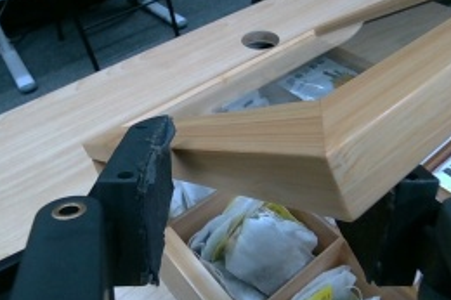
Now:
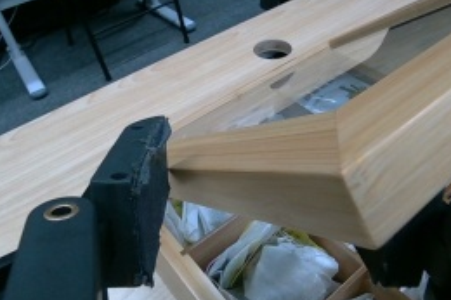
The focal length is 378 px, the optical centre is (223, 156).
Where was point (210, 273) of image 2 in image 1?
[192, 245]
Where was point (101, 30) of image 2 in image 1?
[92, 25]
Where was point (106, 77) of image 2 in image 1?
[95, 68]
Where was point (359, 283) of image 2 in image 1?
[337, 255]
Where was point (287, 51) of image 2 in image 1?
[274, 42]
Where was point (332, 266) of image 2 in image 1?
[311, 239]
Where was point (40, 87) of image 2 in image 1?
[29, 82]
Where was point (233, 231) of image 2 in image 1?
[216, 206]
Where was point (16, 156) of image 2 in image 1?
[3, 141]
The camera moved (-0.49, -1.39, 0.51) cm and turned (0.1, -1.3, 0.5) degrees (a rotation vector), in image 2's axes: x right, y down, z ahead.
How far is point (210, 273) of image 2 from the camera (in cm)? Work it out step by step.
Match in image 1: (192, 245)
Lens distortion: small
Without the rotation = (192, 245) rotated by (-0.1, 1.3, -0.5) degrees = (201, 246)
Disparity in y = 246 − 273 = -27 px
Pixels from centre = 246 − 156 = 90 px
Depth = (focal length × move down − pixels from centre × move ahead) ÷ disparity = (378 × (-1.39) − 90 × 0.51) ÷ (-27) = (-525.42 − 45.9) ÷ (-27) = -571.32 ÷ (-27) = 21.2 cm
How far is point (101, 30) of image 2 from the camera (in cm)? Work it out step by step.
Match in image 1: (92, 25)
Lens distortion: small
Without the rotation = (92, 25) rotated by (-0.1, 1.3, -0.5) degrees = (100, 28)
Disparity in y = 28 − 30 = -2 px, too small to triangulate
Depth by eye ≈ 199.4 cm
